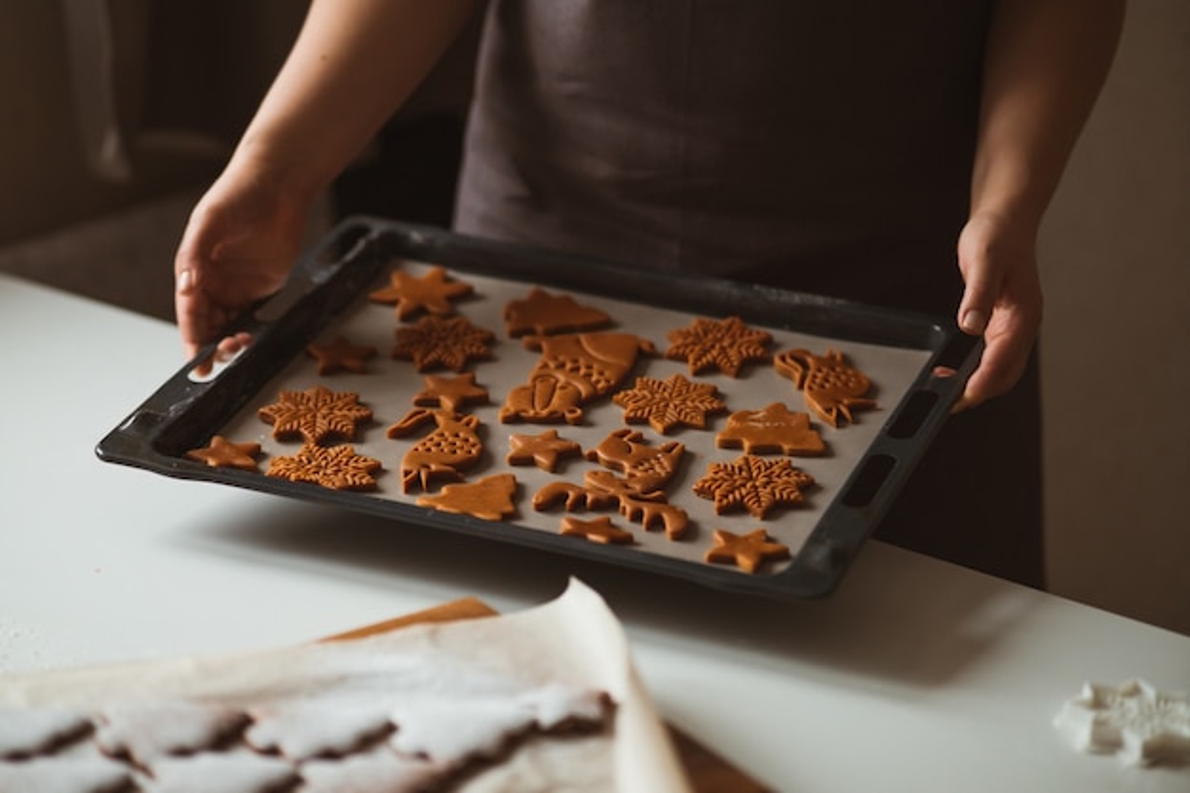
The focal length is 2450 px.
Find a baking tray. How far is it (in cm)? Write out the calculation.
Location: (630, 309)
Edges: (181, 369), (941, 423)
Span in pixels = √((941 − 181)² + (423 − 369)²) = 762 px
Real span ≈ 47.7 cm
Distance = focal length × real span / span in pixels = 2450 × 47.7 / 762 = 153.4 cm
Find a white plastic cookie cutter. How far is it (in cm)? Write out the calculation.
Location: (1128, 723)
Edges: (1059, 714), (1189, 733)
Span in pixels = √((1189 − 1059)² + (733 − 714)²) = 131 px
Real span ≈ 6.6 cm
Distance = focal length × real span / span in pixels = 2450 × 6.6 / 131 = 123.4 cm
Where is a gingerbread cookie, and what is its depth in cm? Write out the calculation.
Location: (573, 375)
Edges: (500, 415), (647, 339)
Span in pixels = √((647 − 500)² + (415 − 339)²) = 165 px
Real span ≈ 10.3 cm
Distance = focal length × real span / span in pixels = 2450 × 10.3 / 165 = 152.9 cm
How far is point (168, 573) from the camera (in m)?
1.370
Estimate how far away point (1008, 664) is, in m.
1.296
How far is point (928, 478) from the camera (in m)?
1.650
